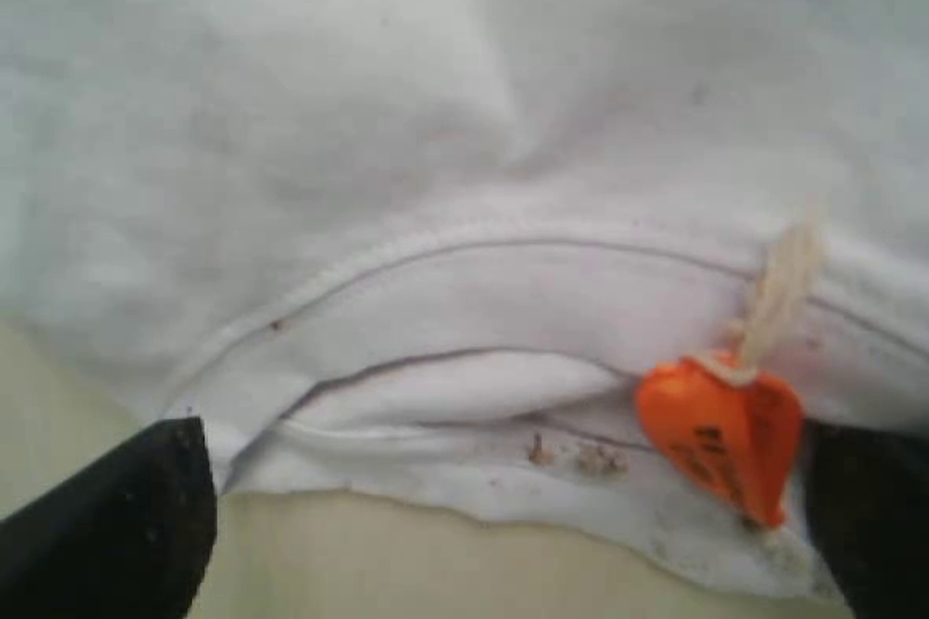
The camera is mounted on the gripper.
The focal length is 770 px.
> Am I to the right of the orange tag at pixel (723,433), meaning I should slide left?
no
